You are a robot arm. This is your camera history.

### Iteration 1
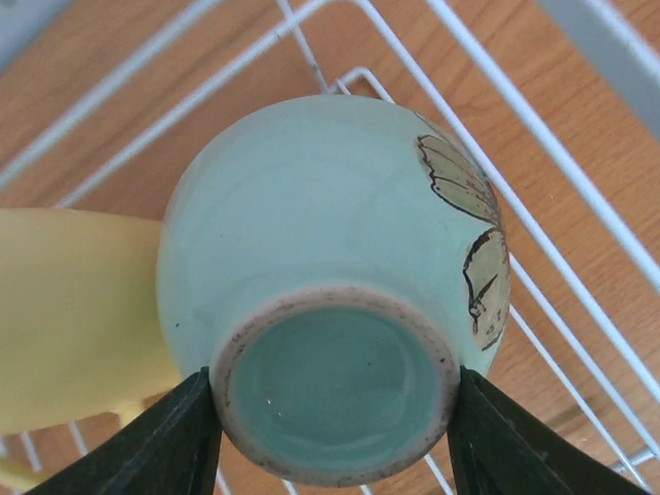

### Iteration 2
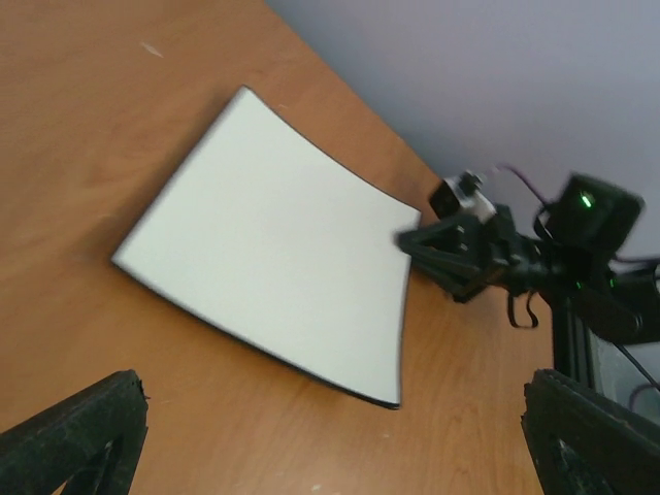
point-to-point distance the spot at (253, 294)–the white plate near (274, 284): 19 millimetres
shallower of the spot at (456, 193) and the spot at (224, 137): The spot at (224, 137)
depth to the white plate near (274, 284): 297 millimetres
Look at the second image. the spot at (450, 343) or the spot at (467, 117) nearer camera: The spot at (450, 343)
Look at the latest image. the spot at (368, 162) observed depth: 467 millimetres
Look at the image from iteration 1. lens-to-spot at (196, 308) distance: 93 millimetres
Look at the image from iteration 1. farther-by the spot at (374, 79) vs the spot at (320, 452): 97 millimetres
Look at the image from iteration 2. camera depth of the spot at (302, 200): 349 millimetres
